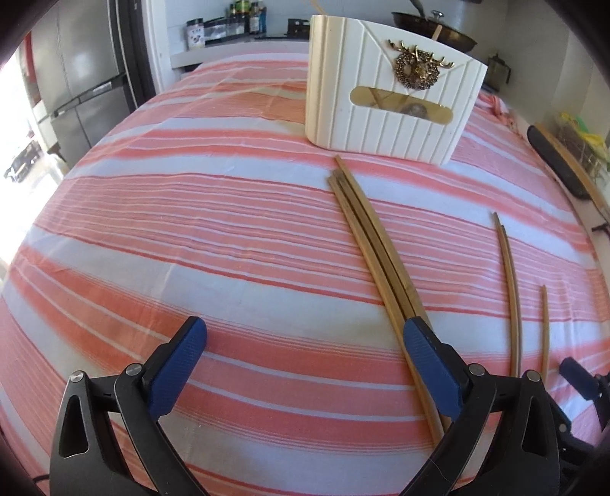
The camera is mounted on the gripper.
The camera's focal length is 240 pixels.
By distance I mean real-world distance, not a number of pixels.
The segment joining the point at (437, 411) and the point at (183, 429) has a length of 12.6 centimetres.
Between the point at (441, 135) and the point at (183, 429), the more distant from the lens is the point at (441, 135).
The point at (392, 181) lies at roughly 17.9 centimetres from the camera.
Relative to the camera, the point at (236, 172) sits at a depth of 17.5 centimetres.
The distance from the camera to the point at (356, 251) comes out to 13.9 centimetres.
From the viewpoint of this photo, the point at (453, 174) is 19.6 centimetres away.
